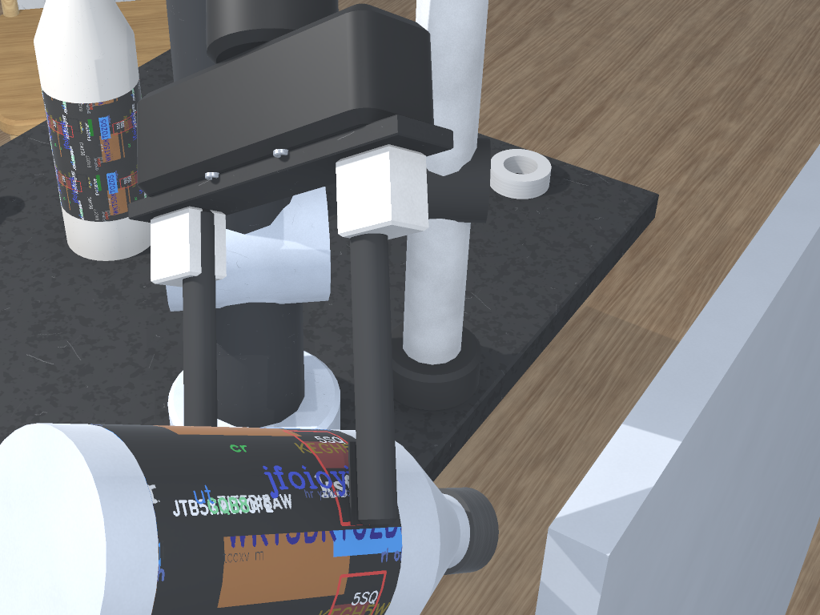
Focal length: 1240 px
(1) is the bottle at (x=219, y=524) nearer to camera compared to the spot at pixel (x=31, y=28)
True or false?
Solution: True
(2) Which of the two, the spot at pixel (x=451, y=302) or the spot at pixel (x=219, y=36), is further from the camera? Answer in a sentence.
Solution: Depth comparison of the spot at pixel (x=451, y=302) and the spot at pixel (x=219, y=36): the farther is the spot at pixel (x=451, y=302).
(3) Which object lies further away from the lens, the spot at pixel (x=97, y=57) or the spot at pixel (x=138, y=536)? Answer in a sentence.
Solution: Comparing the spot at pixel (x=97, y=57) with the spot at pixel (x=138, y=536), the object at greater depth is the spot at pixel (x=97, y=57).
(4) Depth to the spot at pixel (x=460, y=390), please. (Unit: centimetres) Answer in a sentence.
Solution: Seen from the camera, the spot at pixel (x=460, y=390) lies at a depth of 90.9 centimetres.
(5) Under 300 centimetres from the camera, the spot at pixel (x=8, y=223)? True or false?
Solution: True
